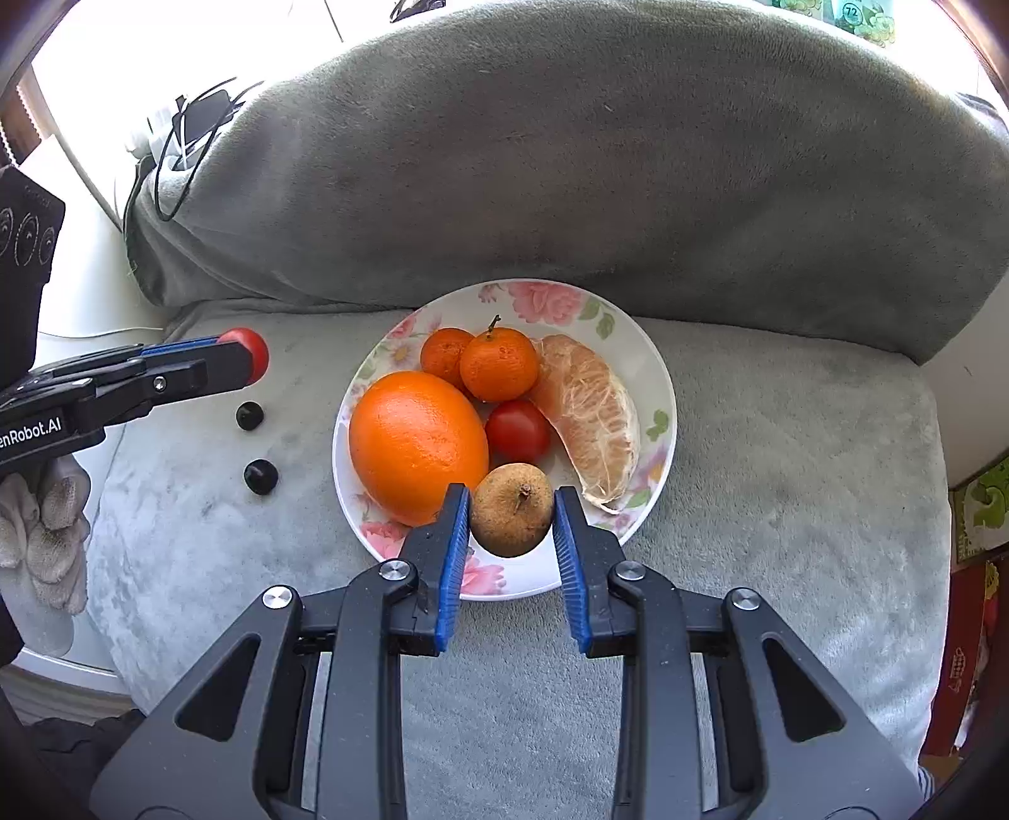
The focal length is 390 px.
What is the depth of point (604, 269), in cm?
21.3
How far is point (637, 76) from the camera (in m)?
0.11
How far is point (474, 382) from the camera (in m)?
0.18
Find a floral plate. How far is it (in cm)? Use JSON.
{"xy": [656, 378], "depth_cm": 17.9}
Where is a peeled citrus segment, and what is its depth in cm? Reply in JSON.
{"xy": [589, 421], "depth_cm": 16.7}
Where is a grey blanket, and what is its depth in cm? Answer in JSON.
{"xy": [787, 479], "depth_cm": 16.2}
